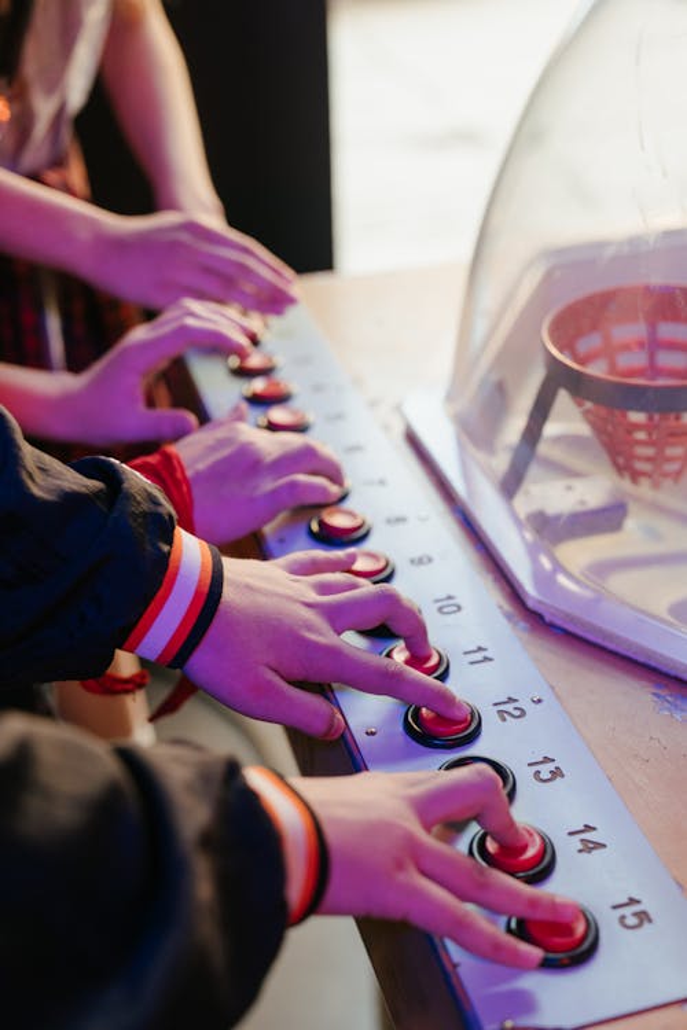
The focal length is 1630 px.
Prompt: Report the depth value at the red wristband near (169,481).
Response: About 96.8cm.

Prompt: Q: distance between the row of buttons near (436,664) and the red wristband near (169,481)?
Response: About 22.8cm.

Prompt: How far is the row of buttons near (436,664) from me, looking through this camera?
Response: About 82.5cm.

